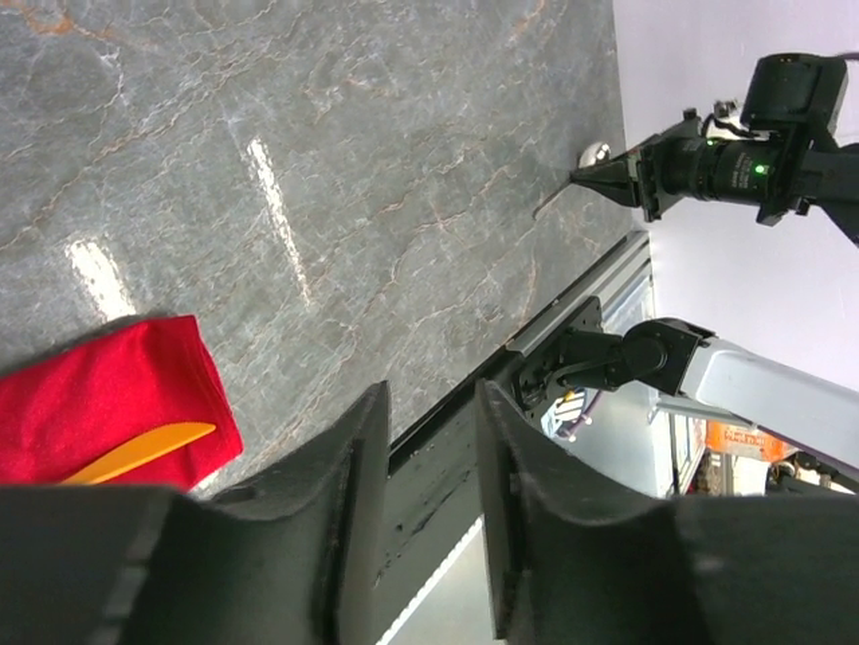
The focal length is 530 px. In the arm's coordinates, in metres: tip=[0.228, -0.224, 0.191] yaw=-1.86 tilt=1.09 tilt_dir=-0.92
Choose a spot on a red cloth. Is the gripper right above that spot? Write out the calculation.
Red cloth: pixel (144, 376)
Spot straight below the gripper: (187, 345)
Offset right in the picture ≈ -0.018 m
Offset up in the picture ≈ -0.015 m
Picture right, in the arm's axes = (cos(yaw), sin(yaw)) = (cos(-1.86), sin(-1.86)) = (-0.285, -0.958)
Picture up, in the arm's axes = (-sin(yaw), cos(yaw)) = (0.958, -0.285)
Move = offset right × picture right + offset up × picture up = -0.018 × (-0.285, -0.958) + (-0.015) × (0.958, -0.285) = (-0.009, 0.022) m
New position = tip + move = (0.228, -0.224) + (-0.009, 0.022) = (0.219, -0.202) m
Length of the move = √((-0.009)² + 0.022²) = 0.024 m
Lined up (within 0.02 m)? 0.024 ≥ 0.02, so no
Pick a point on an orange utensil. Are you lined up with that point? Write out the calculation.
Orange utensil: pixel (144, 449)
Spot straight below the gripper: (187, 345)
Offset right in the picture ≈ -0.020 m
Offset up in the picture ≈ -0.049 m
Picture right, in the arm's axes = (cos(yaw), sin(yaw)) = (cos(-1.86), sin(-1.86)) = (-0.285, -0.958)
Picture up, in the arm's axes = (-sin(yaw), cos(yaw)) = (0.958, -0.285)
Move = offset right × picture right + offset up × picture up = -0.020 × (-0.285, -0.958) + (-0.049) × (0.958, -0.285) = (-0.041, 0.033) m
New position = tip + move = (0.228, -0.224) + (-0.041, 0.033) = (0.187, -0.191) m
Length of the move = √((-0.041)² + 0.033²) = 0.053 m
Lined up (within 0.02 m)? 0.053 ≥ 0.02, so no
